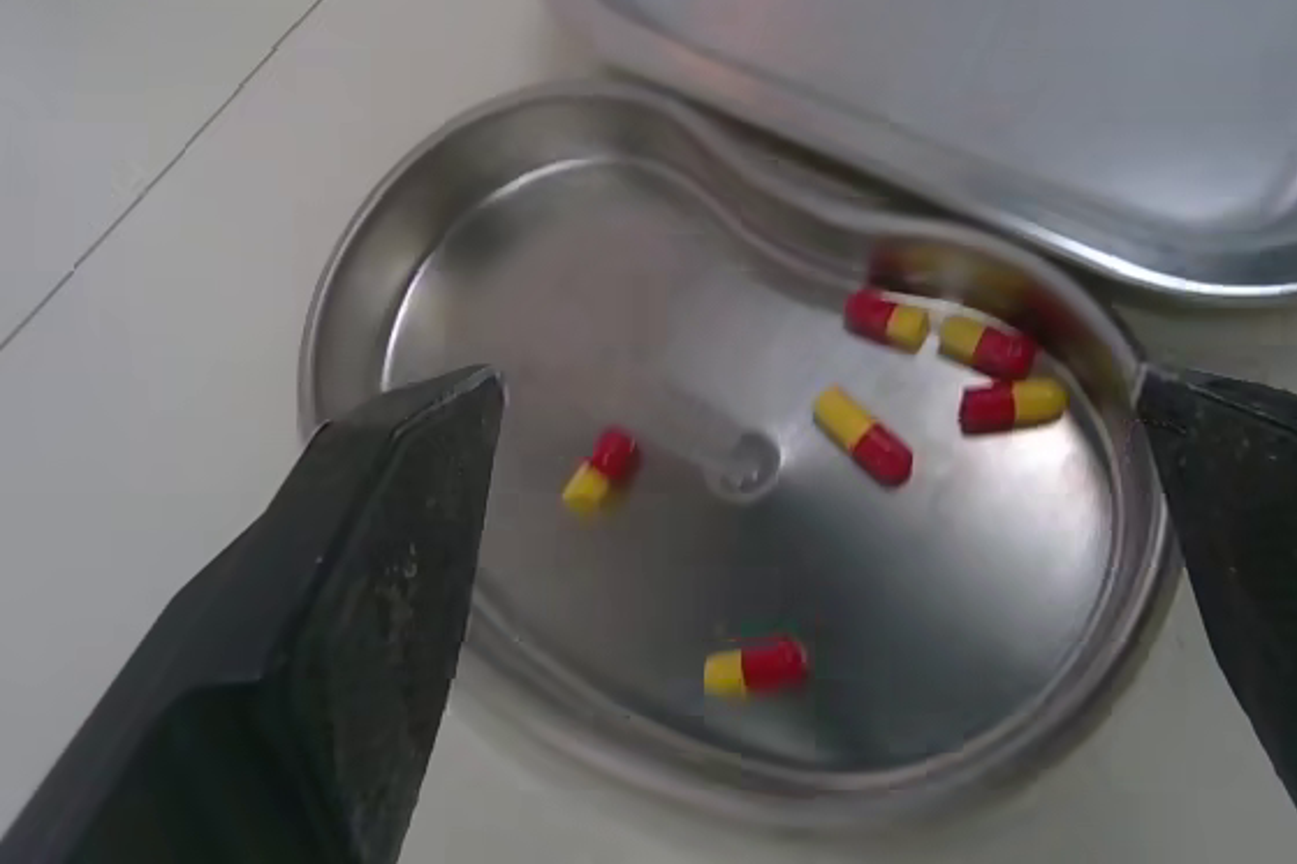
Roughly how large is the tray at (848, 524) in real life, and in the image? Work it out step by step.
Actual size ≈ 17.5 cm
Endpoints: (315, 297), (1137, 647)
Size in pixels = √((1137 − 315)² + (647 − 297)²) = 893 px
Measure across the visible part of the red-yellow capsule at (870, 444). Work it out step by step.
Actual size ≈ 2.3 cm
Endpoints: (821, 398), (907, 478)
Size in pixels = √((907 − 821)² + (478 − 398)²) = 117 px
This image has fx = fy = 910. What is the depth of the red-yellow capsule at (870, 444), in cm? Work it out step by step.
Distance = focal length × actual size ÷ size in pixels = 910 × 2.3 ÷ 117 = 17.9 cm
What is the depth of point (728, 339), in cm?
19.5
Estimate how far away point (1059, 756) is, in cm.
14.0
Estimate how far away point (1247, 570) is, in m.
0.081
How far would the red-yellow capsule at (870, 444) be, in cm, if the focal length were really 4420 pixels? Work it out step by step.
Distance = focal length × actual size ÷ size in pixels = 4420 × 2.3 ÷ 117 = 86.9 cm
